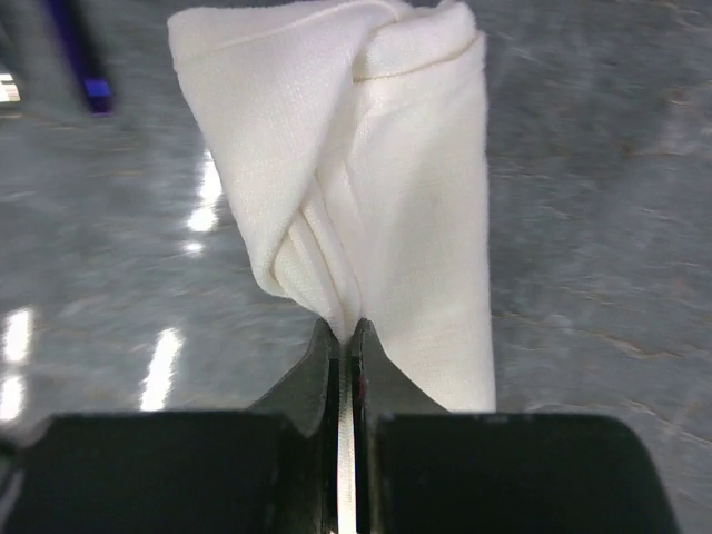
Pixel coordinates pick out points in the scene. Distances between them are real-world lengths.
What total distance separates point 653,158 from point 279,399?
6.06 inches

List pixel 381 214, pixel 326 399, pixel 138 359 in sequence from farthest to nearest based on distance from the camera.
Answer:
pixel 138 359
pixel 381 214
pixel 326 399

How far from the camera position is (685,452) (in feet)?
0.681

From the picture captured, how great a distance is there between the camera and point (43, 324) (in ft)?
0.633

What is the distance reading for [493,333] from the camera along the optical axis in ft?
0.606

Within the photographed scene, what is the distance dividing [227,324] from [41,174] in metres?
0.092

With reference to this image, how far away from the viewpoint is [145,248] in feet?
0.576

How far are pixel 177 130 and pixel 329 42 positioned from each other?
75 mm

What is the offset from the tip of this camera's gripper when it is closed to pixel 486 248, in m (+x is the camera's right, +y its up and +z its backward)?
(0.053, 0.028, -0.018)

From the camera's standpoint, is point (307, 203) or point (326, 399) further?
point (307, 203)

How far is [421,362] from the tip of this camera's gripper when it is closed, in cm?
3.7

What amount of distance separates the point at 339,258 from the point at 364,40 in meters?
0.059

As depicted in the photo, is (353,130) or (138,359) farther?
(138,359)

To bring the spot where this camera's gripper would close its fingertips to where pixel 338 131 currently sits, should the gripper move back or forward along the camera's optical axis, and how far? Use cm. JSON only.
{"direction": "back", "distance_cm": 2.7}

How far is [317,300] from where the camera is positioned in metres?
0.121

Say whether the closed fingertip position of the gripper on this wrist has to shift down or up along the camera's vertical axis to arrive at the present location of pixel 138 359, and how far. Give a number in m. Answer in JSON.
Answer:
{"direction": "down", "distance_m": 0.021}

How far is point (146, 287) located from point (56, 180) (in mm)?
53

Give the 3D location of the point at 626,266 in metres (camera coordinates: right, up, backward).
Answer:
(0.108, 0.001, -0.170)

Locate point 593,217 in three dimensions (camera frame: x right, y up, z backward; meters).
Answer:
(0.090, 0.019, -0.163)

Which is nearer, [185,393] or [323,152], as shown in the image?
[323,152]

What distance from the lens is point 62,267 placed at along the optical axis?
0.593ft

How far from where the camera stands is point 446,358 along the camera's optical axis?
0.170 meters

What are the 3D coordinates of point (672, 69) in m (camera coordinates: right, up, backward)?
(0.105, 0.065, -0.141)

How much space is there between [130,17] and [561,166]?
15.6 cm

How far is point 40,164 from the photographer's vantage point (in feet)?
0.535

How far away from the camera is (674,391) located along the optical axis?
19.3 cm

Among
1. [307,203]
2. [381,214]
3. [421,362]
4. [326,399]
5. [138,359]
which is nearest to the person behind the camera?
[326,399]
